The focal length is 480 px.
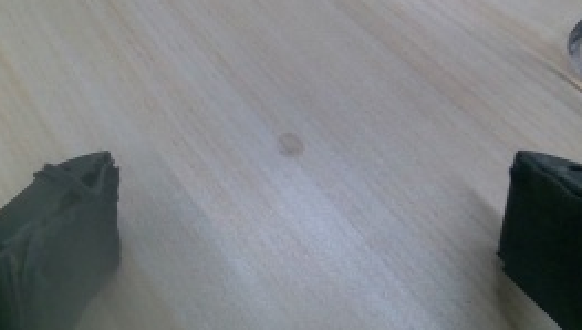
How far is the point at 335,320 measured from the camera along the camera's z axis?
0.096m

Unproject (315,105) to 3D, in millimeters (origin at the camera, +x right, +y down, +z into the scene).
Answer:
(6, -15, 119)

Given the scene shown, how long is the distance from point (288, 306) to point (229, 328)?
0.012 meters

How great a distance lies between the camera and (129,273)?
0.099 metres

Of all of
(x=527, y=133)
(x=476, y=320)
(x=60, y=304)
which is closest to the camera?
(x=60, y=304)

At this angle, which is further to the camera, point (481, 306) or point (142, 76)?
point (142, 76)

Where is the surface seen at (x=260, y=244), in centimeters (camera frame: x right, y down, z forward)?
(-0.7, 1.7, 10.2)

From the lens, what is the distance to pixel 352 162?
11.2 centimetres

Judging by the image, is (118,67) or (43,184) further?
(118,67)

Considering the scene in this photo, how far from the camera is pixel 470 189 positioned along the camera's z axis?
110 millimetres

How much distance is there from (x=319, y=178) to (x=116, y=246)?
46 mm

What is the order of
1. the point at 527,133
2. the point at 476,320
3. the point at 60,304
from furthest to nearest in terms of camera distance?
the point at 527,133, the point at 476,320, the point at 60,304

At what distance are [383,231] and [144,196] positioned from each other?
0.174 feet

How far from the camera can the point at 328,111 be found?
0.389ft

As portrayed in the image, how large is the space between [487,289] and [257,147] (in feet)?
0.189

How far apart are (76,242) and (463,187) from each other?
0.081 metres

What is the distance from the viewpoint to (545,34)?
0.434 ft

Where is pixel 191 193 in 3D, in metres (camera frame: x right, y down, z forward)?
(-0.022, 0.006, 0.107)

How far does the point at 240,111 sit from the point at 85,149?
1.49 inches

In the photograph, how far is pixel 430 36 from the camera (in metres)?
0.131

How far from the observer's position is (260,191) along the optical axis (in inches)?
4.26

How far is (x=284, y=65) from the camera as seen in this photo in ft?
0.409
